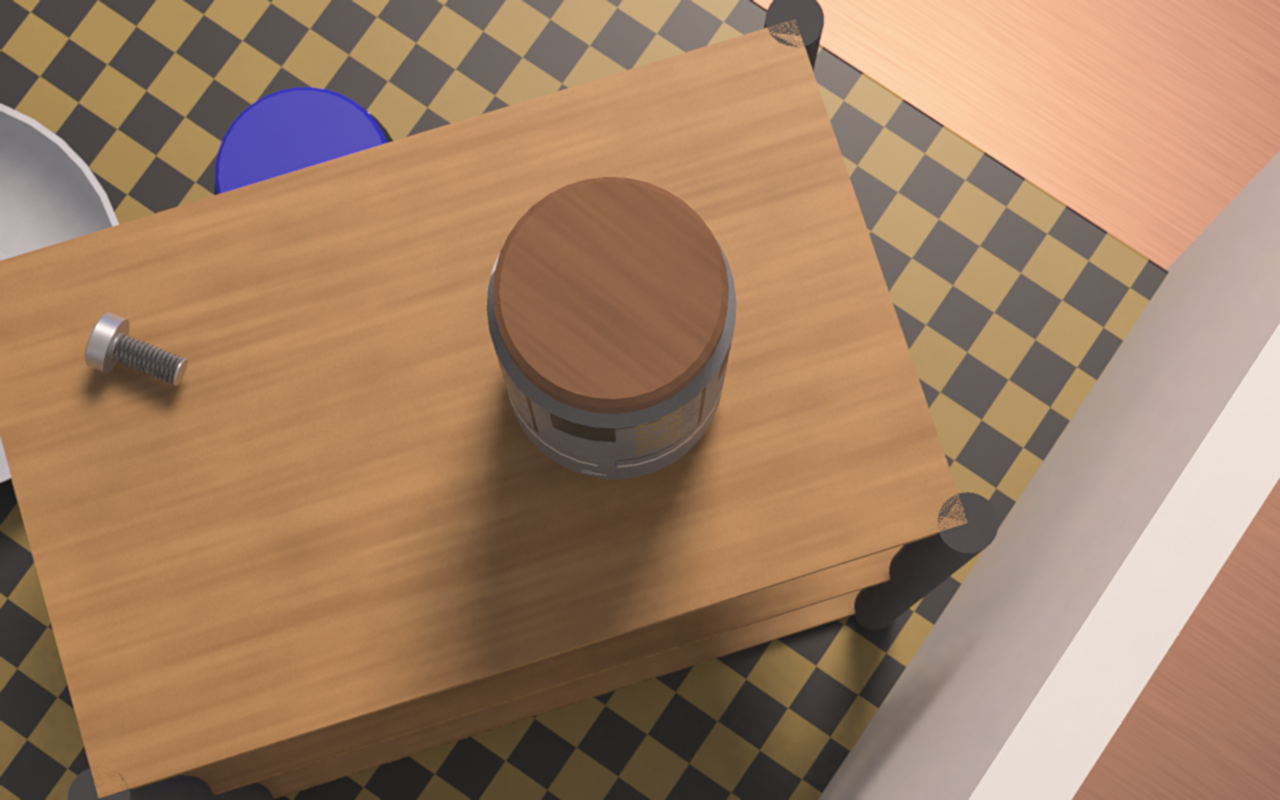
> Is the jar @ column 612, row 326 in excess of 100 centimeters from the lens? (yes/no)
No.
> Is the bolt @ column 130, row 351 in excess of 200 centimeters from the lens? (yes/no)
No.
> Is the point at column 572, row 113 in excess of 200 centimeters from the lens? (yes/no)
No.
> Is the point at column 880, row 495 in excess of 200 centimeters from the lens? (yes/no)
No.
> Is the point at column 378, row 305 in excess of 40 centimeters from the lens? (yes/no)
Yes.
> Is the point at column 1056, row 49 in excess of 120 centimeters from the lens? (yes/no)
Yes.
